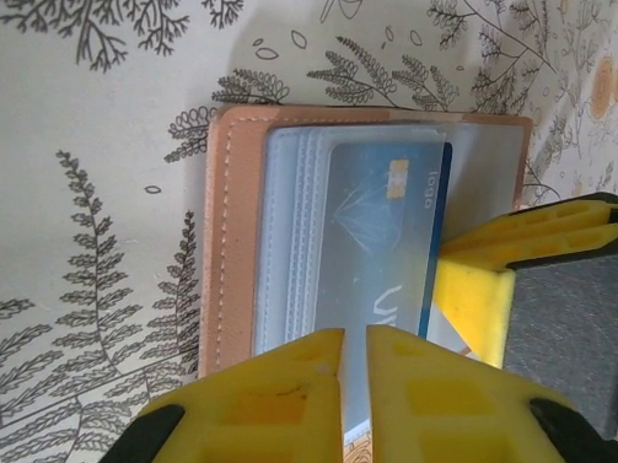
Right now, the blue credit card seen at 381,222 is 5 centimeters from the gripper tips.
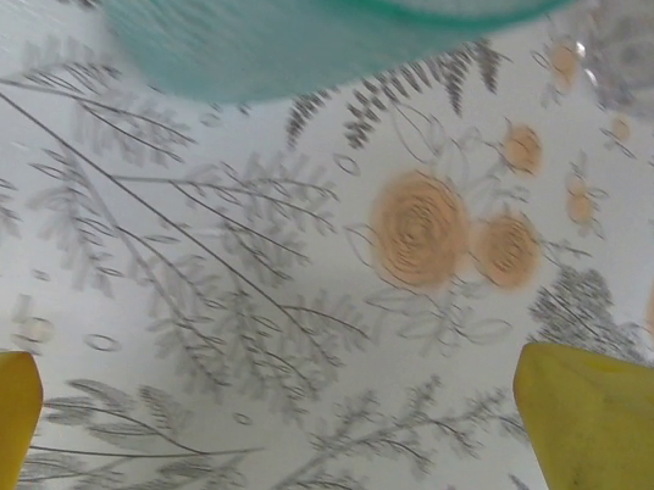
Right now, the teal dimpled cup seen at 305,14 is 7 centimeters from the gripper tips.
